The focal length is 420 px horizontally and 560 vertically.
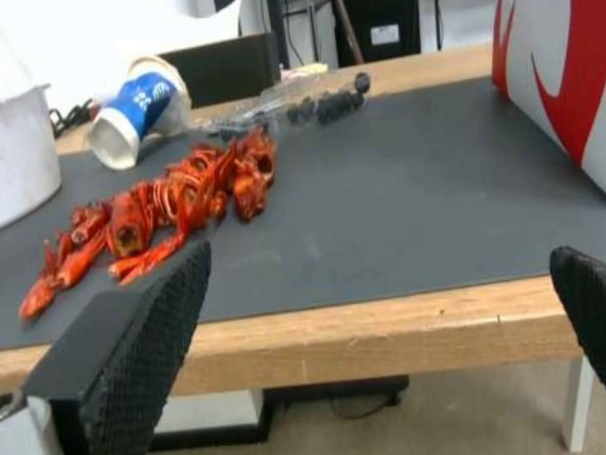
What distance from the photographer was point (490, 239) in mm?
237

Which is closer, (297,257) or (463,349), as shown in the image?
(463,349)

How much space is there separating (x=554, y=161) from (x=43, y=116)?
0.504 metres

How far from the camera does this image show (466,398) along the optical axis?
116.2 cm

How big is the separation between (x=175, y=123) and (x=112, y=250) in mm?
290

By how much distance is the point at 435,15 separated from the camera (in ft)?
8.250

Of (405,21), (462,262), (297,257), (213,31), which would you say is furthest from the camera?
(405,21)

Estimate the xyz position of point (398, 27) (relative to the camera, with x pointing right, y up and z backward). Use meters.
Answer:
(0.624, 0.968, -2.629)

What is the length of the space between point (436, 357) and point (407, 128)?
277mm

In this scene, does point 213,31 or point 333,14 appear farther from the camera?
point 333,14

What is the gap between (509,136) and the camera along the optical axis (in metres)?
0.359

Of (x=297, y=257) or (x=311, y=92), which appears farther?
(x=311, y=92)

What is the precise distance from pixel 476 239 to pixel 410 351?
80 mm

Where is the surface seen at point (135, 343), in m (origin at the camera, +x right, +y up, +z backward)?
(-0.033, -0.018, -0.086)

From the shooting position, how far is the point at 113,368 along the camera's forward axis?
79 mm

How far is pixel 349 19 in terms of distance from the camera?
2672mm

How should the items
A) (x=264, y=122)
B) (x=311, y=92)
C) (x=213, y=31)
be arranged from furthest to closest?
(x=213, y=31) → (x=311, y=92) → (x=264, y=122)

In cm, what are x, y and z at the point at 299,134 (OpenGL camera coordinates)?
(-0.2, 8.3, -49.9)

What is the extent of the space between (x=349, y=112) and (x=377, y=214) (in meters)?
0.256

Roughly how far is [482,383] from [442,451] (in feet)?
0.764

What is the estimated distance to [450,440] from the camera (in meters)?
1.072

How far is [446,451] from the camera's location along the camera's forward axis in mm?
1054

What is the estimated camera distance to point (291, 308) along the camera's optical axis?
0.763 ft
